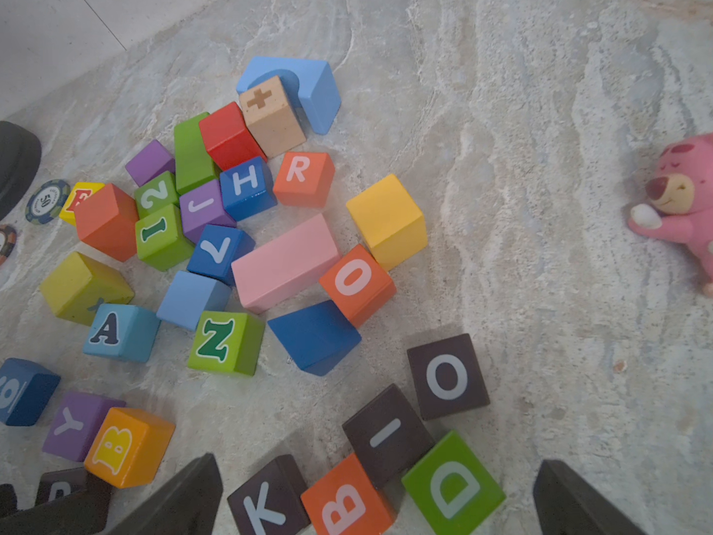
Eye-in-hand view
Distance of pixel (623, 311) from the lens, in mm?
147 millimeters
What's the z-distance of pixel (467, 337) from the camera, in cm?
14.8 centimeters
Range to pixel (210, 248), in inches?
8.2 inches
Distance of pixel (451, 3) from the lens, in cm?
26.2 centimeters
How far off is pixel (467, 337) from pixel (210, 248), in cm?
15.7 centimeters
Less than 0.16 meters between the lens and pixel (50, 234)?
no
